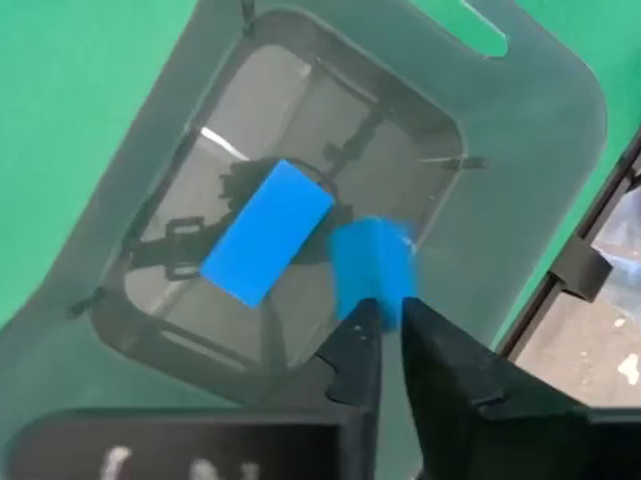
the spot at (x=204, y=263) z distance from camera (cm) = 18.2
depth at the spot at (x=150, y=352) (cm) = 20.2
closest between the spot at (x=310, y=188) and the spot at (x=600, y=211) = spot at (x=310, y=188)
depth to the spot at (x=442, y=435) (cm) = 6.9
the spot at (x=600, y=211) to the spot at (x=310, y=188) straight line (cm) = 17.3
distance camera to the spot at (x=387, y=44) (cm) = 19.7
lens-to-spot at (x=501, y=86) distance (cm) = 16.8
